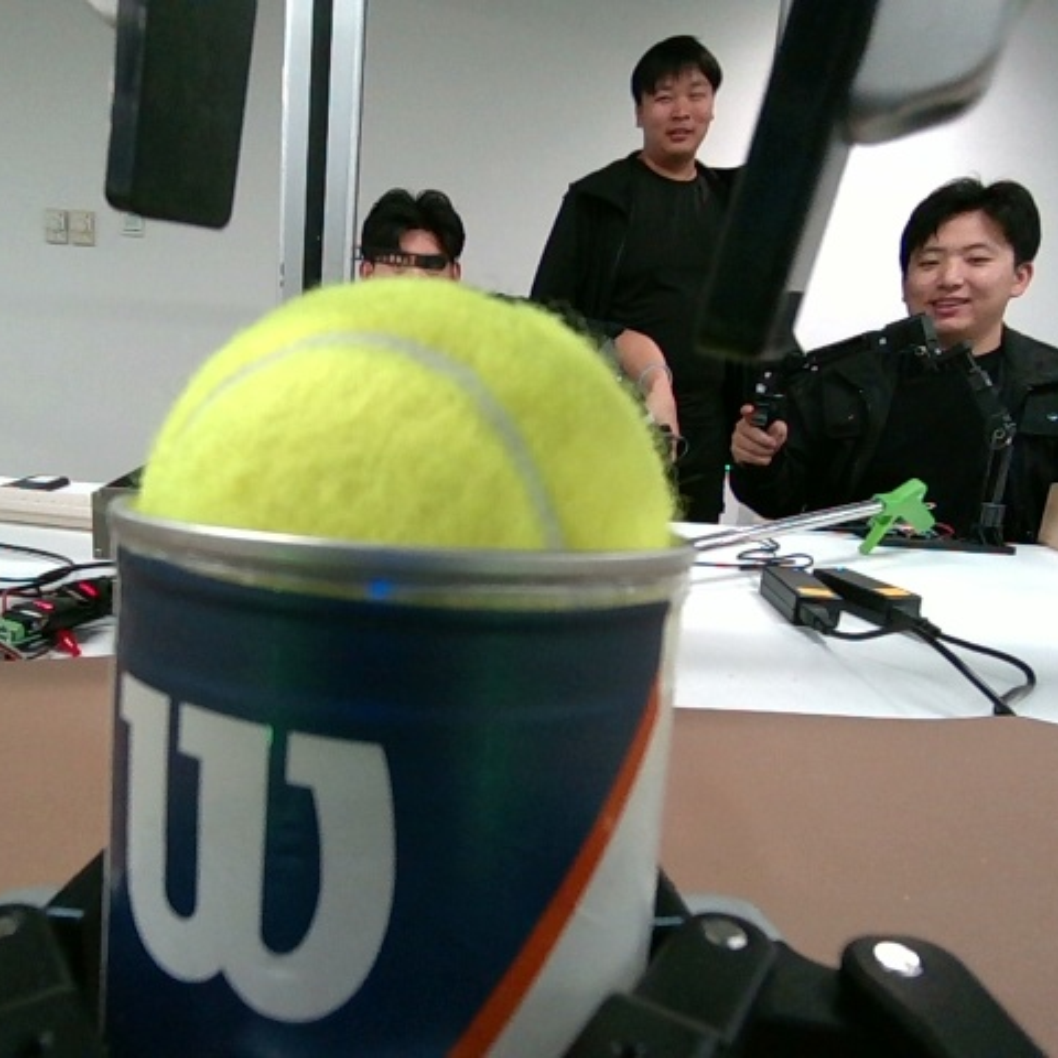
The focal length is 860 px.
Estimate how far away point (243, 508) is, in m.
0.083
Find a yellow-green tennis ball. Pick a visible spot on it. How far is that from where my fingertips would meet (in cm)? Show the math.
Where the fingertips would meet: at (387, 861), depth ≈ 16.4 cm
Yellow-green tennis ball: at (422, 413), depth ≈ 8.3 cm
Forward = object depth - fingertip depth = 8.3 - 16.4 = -8.1 cm
Right of the fingertips ≈ 0.8 cm
Down from the fingertips ≈ -7.4 cm
Total distance = sqrt(forward^2 + right^2 + down^2) = sqrt((-8.1)^2 + 0.8^2 + (-7.4)^2) = 11.0 cm
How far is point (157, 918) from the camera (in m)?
0.088
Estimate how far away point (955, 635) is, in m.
0.790
